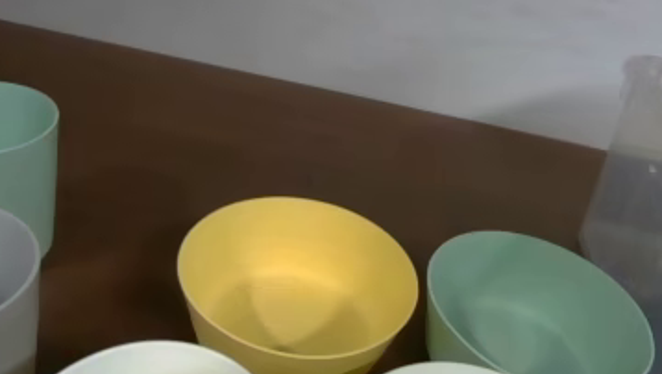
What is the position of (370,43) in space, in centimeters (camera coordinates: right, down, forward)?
(3.9, -13.8, 58.5)

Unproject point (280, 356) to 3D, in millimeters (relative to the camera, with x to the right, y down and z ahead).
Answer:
(-21, 72, 252)

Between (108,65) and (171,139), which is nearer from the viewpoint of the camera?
(171,139)

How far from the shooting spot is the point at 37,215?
31.9cm

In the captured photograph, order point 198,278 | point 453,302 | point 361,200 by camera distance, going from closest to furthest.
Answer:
point 198,278
point 453,302
point 361,200

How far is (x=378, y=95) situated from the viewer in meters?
0.611

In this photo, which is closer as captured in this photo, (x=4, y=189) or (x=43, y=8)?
(x=4, y=189)

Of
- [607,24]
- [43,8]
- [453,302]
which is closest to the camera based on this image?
[453,302]

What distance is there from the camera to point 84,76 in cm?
54.5

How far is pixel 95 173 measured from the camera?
1.390ft

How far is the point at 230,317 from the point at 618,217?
0.831 ft

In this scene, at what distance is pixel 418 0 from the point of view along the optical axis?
22.07 inches

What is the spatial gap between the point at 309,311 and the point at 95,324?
0.369ft

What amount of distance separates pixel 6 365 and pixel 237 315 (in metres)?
0.127

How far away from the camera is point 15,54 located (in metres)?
0.562

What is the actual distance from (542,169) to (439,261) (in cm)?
26.3

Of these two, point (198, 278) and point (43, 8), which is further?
point (43, 8)

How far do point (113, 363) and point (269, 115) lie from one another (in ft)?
1.220

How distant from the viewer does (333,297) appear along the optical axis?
1.146 feet

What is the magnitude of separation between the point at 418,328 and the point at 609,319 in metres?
0.108

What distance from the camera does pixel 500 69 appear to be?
0.582 m

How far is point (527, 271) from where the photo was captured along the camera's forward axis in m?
0.363

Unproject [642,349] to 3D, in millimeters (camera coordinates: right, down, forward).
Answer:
(159, 82, 295)
